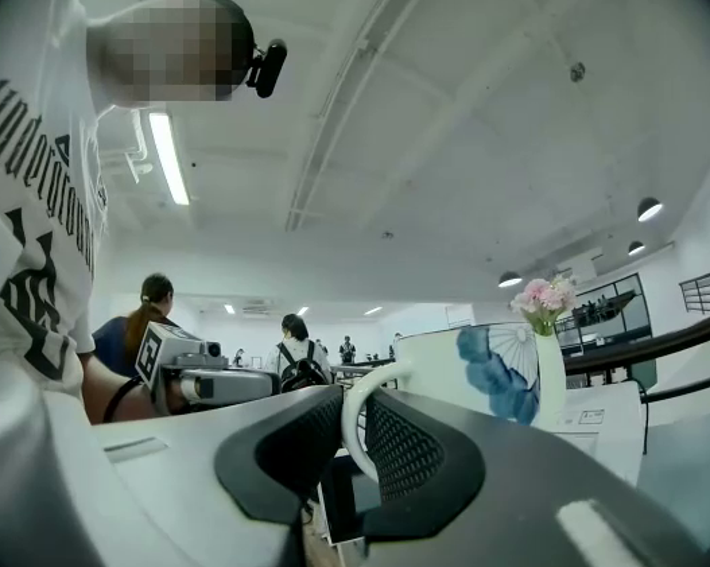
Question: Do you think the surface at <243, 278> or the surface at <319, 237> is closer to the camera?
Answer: The surface at <243, 278>

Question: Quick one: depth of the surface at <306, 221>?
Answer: 3.5m

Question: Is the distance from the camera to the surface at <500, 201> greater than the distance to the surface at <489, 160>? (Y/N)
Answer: Y

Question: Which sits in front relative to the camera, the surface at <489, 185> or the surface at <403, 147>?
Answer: The surface at <403, 147>

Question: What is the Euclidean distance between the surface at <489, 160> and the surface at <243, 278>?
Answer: 4.3m

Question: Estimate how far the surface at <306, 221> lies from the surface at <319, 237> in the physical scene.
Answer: 0.4m

